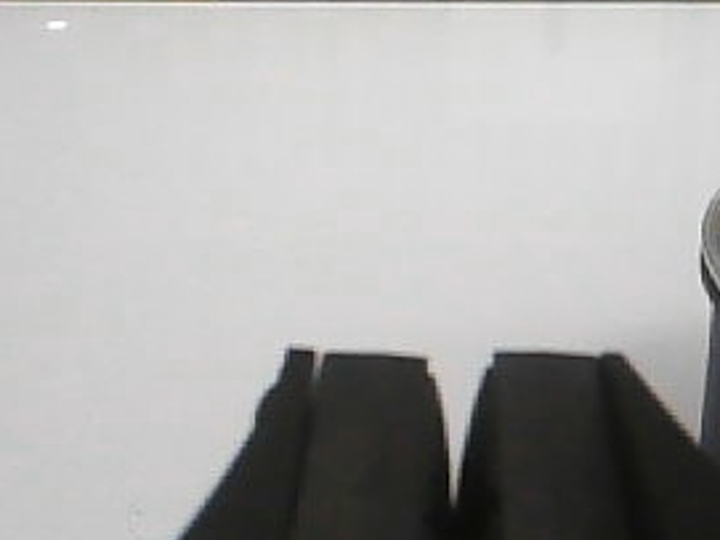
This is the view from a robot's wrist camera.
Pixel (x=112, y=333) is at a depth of 19.9 in.
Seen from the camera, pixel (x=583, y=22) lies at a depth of 33.5 in.
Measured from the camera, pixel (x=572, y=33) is 32.8 in away.
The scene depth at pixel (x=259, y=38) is 32.4 in.
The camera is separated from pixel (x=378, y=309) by 20.4 in.
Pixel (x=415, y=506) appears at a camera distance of 3.6 in.
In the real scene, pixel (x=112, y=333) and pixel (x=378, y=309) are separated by 4.0 in, point to point.
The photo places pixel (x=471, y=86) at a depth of 29.3 in.
